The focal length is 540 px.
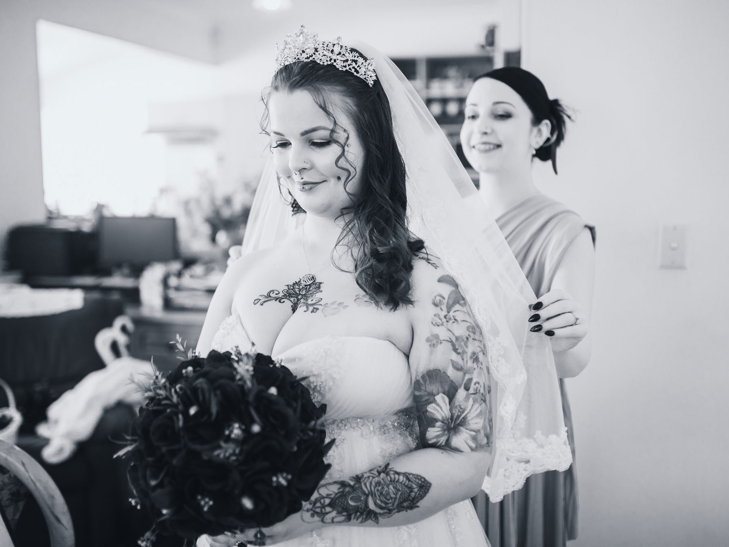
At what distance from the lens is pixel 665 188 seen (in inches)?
64.0

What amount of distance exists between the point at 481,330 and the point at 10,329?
2158 millimetres

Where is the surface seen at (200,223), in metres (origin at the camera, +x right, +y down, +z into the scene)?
(-1.22, -0.37, 4.01)

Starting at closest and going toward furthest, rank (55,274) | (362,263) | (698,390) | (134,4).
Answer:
(362,263) → (698,390) → (55,274) → (134,4)

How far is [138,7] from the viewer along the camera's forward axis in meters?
4.64

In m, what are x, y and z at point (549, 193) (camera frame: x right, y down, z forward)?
(0.59, -0.25, 1.72)

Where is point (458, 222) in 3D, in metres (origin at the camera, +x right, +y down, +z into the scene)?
(0.19, -0.10, 1.07)

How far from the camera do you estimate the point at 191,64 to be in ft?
18.8

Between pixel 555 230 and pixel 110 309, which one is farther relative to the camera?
pixel 110 309

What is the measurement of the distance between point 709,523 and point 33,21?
4149 millimetres

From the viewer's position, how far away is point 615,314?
66.9 inches

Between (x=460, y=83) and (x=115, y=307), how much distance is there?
12.8ft

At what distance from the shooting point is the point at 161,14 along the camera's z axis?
495 cm

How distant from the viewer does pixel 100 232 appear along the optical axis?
3756 millimetres

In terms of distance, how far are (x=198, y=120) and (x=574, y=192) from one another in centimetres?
515

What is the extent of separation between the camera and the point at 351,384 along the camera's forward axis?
0.88m

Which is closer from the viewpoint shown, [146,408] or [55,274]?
[146,408]

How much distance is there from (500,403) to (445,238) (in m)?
0.35

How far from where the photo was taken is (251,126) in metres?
5.86

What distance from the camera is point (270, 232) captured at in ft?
4.38

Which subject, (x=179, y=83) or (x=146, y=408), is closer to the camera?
(x=146, y=408)

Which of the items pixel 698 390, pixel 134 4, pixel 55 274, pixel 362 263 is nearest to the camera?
pixel 362 263

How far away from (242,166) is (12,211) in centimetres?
288
